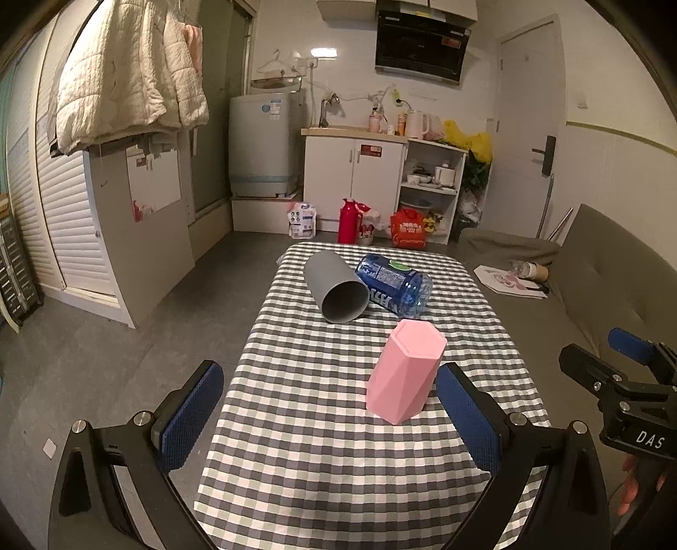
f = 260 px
Tell me which of the checked tablecloth seen at (321, 444) and the surface at (165, 256) is more distant from the lens.
Answer:
The surface at (165, 256).
depth of the blue plastic bottle seen at (393, 286)
(in inches)
Answer:
Estimated at 14.3 in.
depth from camera for the pink faceted cup seen at (403, 372)
(in inches)
Answer:
I'd say 8.1 in.
does the camera sit more than 63 in from the surface at (514, 317)
Yes or no?
Answer:
no
Which of the two, the surface at (479, 333) or the surface at (481, 213), is further from the camera?
Answer:
The surface at (481, 213) is the farther one.
Now find how far the checked tablecloth seen at (321, 444) is from the blue plastic bottle seen at (393, 286). (in inches)
Answer:
Just about 9.2 in.
Which is nearer in depth, the surface at (500, 455) or the surface at (450, 115)?
Answer:
The surface at (500, 455) is closer to the camera.
How far from the camera would you say the surface at (295, 196) is? (in inches)
Answer:
Roughly 73.8 in.
